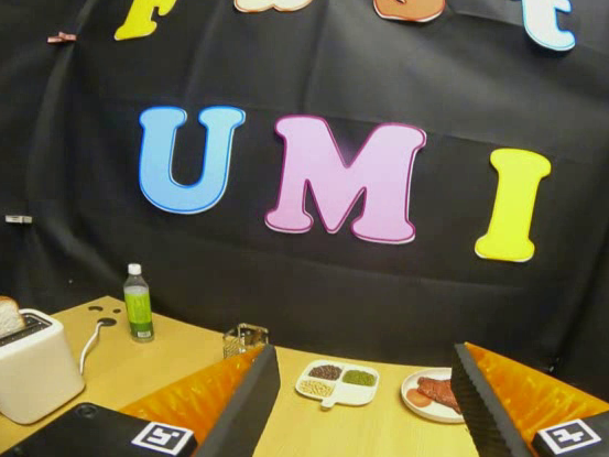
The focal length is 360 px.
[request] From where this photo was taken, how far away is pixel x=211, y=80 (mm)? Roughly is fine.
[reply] Estimated at 879 millimeters.
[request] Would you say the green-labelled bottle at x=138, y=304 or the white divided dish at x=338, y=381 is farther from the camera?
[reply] The green-labelled bottle is further away.
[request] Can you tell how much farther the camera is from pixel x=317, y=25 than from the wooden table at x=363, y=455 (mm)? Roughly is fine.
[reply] It's 353 millimeters deeper.
